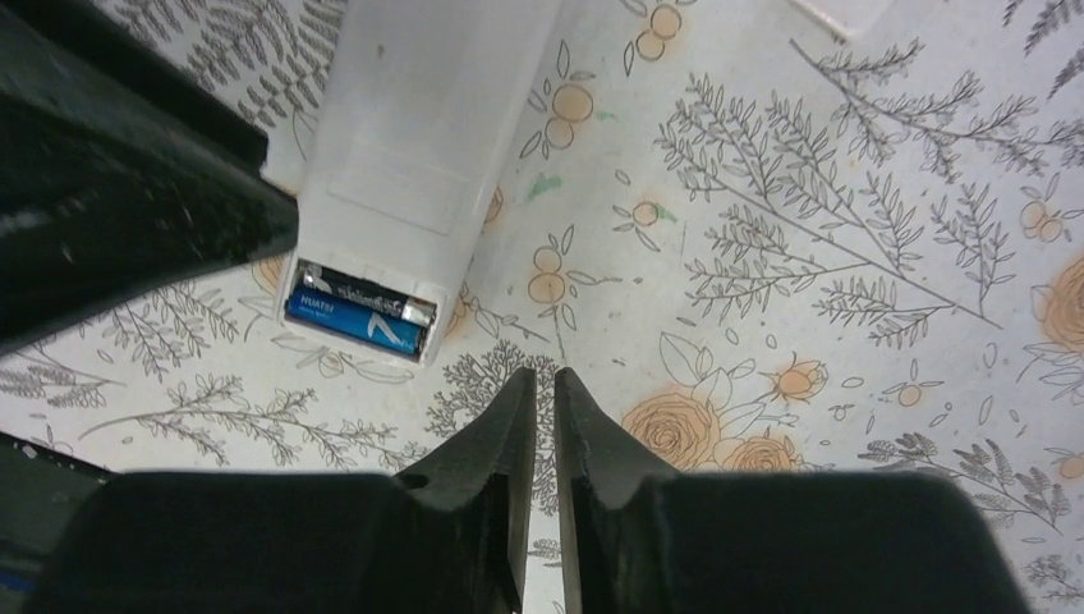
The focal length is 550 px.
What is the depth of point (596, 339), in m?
0.20
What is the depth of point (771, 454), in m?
0.22
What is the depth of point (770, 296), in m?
0.20
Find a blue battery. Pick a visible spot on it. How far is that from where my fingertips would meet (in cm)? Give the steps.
Where the fingertips would meet: at (544, 381), depth ≈ 14.9 cm
Blue battery: at (336, 314), depth ≈ 17.8 cm
Forward = object depth - fingertip depth = 17.8 - 14.9 = 2.9 cm
Right of the fingertips ≈ -6.7 cm
Down from the fingertips ≈ -1.8 cm
Straight-line distance = √(forward² + right² + down²) = √(2.9² + (-6.7)² + (-1.8)²) = 7.5 cm
